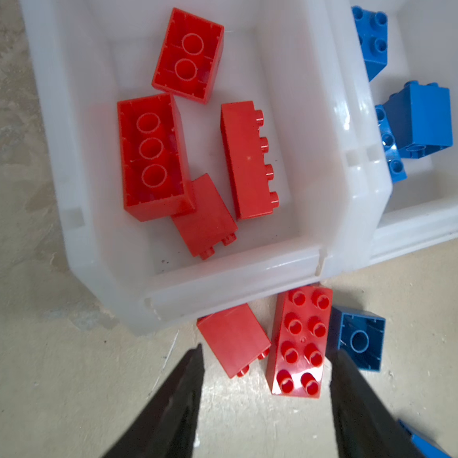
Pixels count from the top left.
To keep clear of the blue lego at (356, 327), should the operator jog the gripper to the left or right, as seen in the camera image? left
If you rotated the image a half turn, which side of the red oblong lego at (255, 201) would the blue lego at (356, 327) be on, left or right? left
After mirroring the image horizontally, which of the two has the smaller x coordinate, the red oblong lego at (255, 201) or the blue brick at (417, 107)? the blue brick
